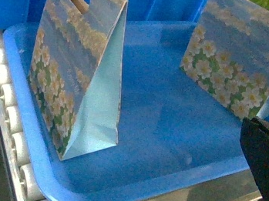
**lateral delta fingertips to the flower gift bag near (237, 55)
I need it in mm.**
163 mm to the right

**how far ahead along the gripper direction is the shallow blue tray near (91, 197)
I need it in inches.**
2.5 in

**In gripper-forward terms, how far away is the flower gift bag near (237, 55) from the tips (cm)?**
23.7 cm

